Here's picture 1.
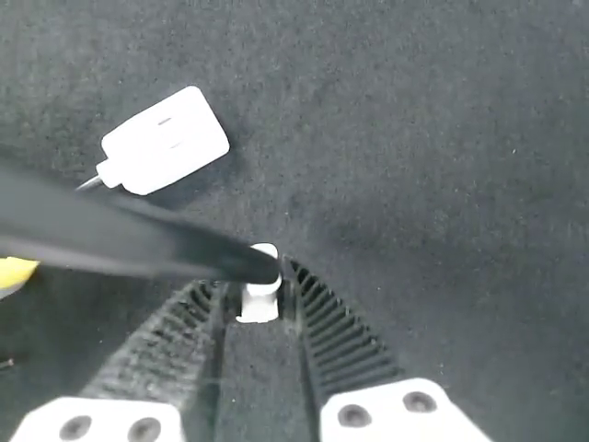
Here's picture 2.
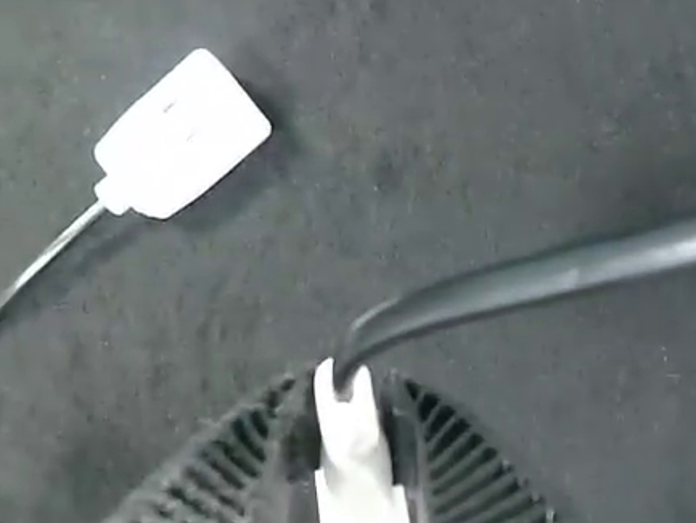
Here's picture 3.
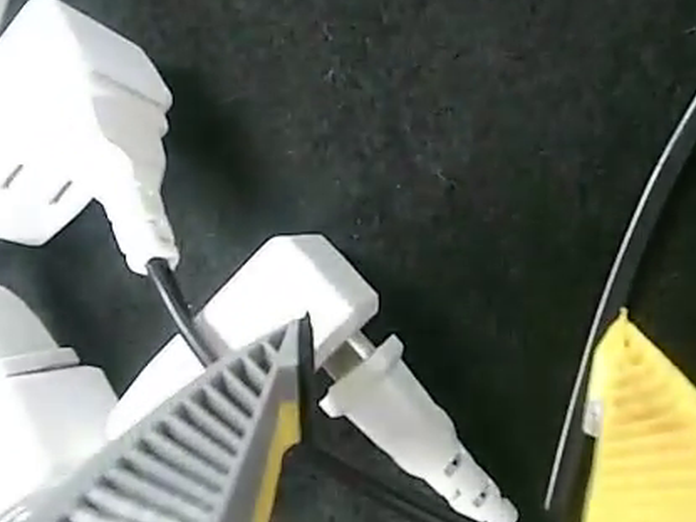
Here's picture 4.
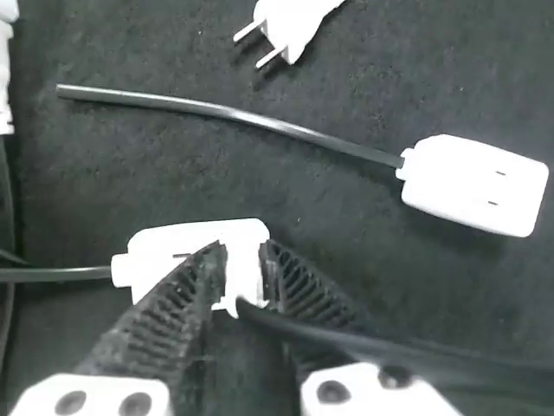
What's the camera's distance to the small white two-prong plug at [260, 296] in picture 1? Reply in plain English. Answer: That's 0.122 m.
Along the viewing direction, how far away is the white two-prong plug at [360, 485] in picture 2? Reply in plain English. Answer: Roughly 0.123 m.
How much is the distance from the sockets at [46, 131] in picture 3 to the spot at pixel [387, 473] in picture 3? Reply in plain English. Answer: About 0.093 m apart.
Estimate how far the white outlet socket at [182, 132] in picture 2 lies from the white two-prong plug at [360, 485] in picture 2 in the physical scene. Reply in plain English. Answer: It comes to 0.135 m.
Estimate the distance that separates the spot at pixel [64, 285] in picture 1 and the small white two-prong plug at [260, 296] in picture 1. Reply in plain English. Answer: Roughly 0.119 m.
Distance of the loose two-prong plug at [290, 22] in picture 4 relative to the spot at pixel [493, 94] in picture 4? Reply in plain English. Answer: Roughly 0.093 m.
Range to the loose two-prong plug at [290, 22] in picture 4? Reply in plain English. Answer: It's 0.142 m away.
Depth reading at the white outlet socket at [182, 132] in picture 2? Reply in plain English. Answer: Roughly 0.223 m from the viewpoint.
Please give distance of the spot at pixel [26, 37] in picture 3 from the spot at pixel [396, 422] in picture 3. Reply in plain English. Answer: Somewhere around 0.100 m.
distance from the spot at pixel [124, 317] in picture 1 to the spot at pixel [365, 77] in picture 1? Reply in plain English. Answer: 0.160 m or so.
